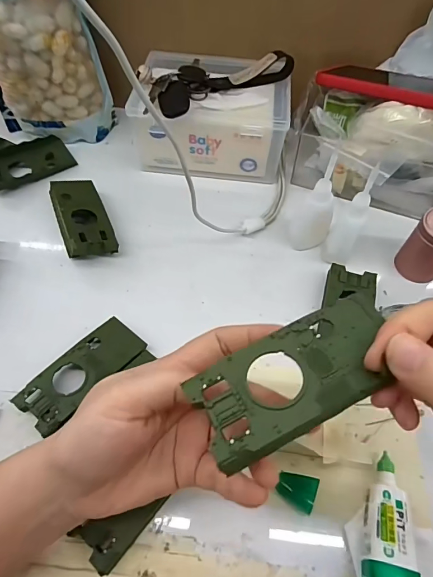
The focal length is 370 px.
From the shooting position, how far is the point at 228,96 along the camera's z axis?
0.421m

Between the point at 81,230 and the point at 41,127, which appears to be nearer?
the point at 81,230

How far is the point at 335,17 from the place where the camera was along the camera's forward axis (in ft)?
1.463

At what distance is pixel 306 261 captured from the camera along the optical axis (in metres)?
0.402

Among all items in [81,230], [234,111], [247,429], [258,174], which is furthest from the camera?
[258,174]

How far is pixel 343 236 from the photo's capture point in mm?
371

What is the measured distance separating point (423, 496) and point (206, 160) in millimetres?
392

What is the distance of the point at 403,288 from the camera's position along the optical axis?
1.387 feet

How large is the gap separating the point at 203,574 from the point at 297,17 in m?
0.565

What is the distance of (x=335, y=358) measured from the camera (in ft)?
0.576

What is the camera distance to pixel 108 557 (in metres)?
0.237

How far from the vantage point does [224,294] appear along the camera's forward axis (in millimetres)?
372

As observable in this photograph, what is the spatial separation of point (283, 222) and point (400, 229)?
0.122 meters

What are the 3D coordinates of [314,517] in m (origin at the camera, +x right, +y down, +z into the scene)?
(0.072, 0.167, 0.271)

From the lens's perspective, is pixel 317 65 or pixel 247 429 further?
pixel 317 65

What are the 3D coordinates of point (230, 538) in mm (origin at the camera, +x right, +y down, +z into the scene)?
(10, 176, 262)

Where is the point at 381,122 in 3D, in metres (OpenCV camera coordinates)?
(0.167, -0.169, 0.377)

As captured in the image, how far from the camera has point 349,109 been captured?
1.445 feet

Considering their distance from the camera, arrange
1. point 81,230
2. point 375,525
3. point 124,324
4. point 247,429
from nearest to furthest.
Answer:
point 247,429
point 375,525
point 124,324
point 81,230

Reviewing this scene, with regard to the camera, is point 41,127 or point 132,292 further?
point 41,127

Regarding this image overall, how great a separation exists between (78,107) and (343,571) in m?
0.531

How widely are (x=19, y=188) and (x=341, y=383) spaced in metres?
0.436

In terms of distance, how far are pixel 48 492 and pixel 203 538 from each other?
125 mm
